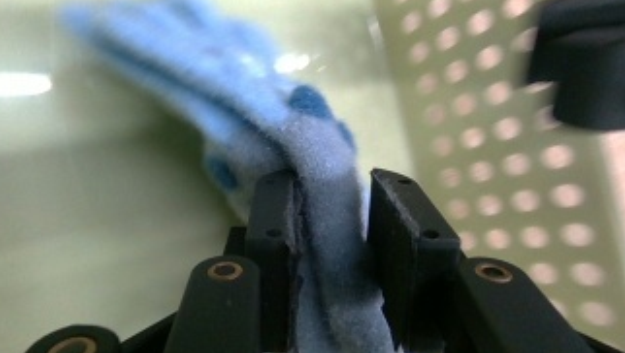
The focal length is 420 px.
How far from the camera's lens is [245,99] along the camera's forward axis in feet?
0.296

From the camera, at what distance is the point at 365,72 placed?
0.209m

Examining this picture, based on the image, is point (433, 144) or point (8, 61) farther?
point (433, 144)

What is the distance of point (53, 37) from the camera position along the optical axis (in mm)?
133

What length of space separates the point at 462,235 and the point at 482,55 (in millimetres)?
79

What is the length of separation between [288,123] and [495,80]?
11.7 centimetres

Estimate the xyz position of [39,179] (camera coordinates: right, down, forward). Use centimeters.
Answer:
(-8.3, 0.1, 12.5)

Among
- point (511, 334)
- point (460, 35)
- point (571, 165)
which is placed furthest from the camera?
point (460, 35)

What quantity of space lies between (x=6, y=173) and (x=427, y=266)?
122 millimetres

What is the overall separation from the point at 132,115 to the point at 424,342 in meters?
0.121

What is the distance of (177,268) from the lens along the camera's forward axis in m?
0.146

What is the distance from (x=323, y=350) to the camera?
92 mm

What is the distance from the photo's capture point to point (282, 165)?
0.093 m

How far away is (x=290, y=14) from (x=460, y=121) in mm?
90

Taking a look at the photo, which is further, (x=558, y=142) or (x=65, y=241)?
(x=558, y=142)

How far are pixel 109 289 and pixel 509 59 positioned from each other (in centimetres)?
16.9

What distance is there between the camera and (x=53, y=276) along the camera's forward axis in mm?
124

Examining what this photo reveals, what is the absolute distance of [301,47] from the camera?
19.1cm

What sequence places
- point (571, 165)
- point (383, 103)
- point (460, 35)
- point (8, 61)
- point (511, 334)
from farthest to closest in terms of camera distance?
point (383, 103), point (460, 35), point (571, 165), point (8, 61), point (511, 334)

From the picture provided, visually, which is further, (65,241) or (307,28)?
(307,28)

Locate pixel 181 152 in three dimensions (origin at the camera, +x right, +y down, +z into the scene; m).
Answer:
(-0.048, -0.009, 0.152)

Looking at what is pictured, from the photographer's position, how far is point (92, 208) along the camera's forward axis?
5.22 inches

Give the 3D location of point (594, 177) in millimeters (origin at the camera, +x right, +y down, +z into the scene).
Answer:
(100, 0, 152)
